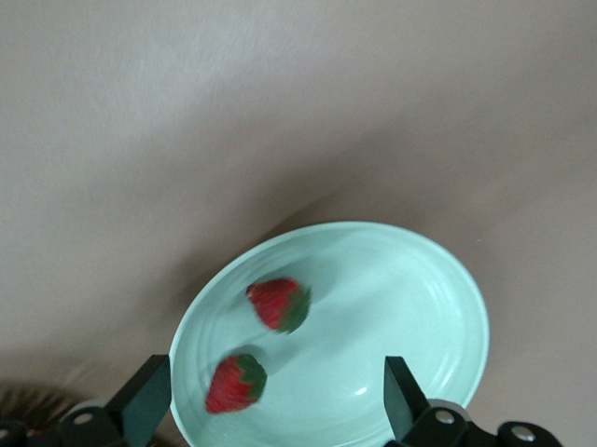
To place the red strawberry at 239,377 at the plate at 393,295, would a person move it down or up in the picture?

Up

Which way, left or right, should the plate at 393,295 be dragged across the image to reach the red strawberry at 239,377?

Left

